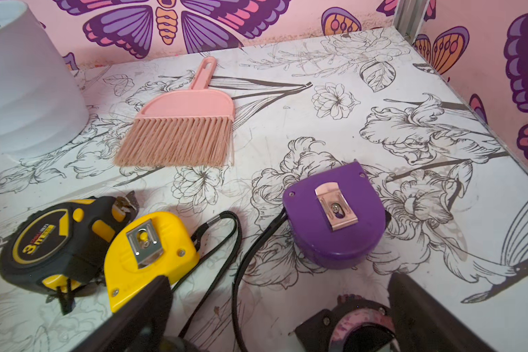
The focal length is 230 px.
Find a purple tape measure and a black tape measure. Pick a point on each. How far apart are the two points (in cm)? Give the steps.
Purple tape measure: pixel (334, 207), depth ~ 16.4 cm
Black tape measure: pixel (52, 257), depth ~ 15.4 cm
Difference across the image ~ 19.4 cm
Depth difference = 16.4 - 15.4 = 1.0 cm
Total distance = sqrt(difference across the image**2 + depth difference**2) = sqrt(19.4**2 + 1.0**2) = 19.4 cm
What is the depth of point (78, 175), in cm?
24.1
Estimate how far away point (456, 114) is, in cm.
24.6
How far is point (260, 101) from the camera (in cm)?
28.9
